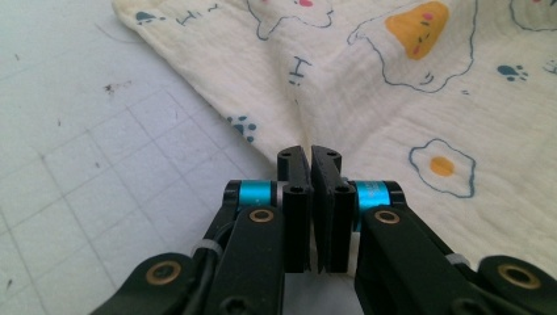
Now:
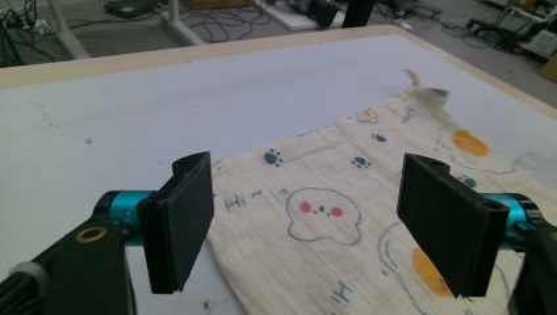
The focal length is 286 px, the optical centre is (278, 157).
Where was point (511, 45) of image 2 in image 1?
out of view
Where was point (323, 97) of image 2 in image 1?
out of view
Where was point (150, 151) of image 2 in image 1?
out of view
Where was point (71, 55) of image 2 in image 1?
out of view
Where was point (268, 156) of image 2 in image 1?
out of view
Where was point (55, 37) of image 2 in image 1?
out of view
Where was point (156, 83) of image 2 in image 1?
out of view
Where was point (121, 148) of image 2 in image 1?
out of view
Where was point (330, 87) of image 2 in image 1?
out of view
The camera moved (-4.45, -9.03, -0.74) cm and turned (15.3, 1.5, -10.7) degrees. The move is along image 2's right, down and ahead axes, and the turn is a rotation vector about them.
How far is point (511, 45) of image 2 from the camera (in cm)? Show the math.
Same point in image 1: out of view, so can't triangulate
Depth by eye ≈ 267.4 cm
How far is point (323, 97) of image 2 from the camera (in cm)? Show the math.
Same point in image 1: out of view, so can't triangulate
Depth by eye ≈ 32.0 cm
